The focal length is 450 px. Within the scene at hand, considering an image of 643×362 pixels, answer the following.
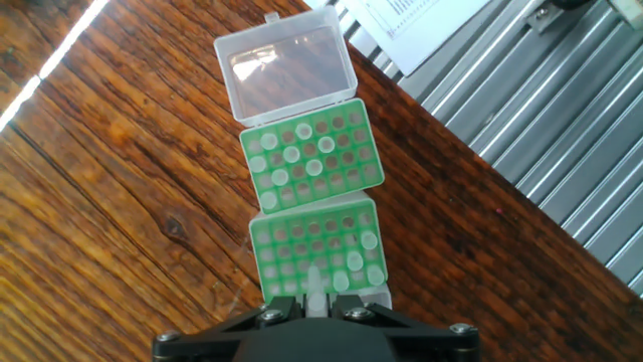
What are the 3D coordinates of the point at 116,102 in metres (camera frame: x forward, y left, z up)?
(0.562, 0.257, 0.092)

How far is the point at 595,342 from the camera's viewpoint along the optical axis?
591 mm

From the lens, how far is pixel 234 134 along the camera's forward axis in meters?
0.566

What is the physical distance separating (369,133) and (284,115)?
0.297ft

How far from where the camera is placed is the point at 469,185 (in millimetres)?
573

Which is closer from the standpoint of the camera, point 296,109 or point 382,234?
point 296,109

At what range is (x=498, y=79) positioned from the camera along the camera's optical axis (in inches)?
22.20

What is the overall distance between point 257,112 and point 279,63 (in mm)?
74

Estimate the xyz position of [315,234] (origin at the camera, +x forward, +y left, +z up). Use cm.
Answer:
(44.4, 0.8, -5.7)

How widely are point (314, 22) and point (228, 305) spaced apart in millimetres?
362

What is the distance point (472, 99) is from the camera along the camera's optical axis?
0.565 metres

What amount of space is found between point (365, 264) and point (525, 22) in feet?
1.187

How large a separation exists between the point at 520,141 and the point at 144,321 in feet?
1.739

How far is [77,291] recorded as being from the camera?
581 mm

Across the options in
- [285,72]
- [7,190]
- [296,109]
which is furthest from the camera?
[7,190]

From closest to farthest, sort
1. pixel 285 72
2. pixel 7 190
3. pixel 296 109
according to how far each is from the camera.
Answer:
pixel 296 109 < pixel 285 72 < pixel 7 190

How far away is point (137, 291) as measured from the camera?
0.582 m

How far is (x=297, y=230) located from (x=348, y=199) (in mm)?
58

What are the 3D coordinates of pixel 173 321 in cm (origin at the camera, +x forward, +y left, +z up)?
(58.6, 19.4, -18.5)

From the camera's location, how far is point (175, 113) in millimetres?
563

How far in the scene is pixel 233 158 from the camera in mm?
569

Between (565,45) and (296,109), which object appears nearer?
(296,109)
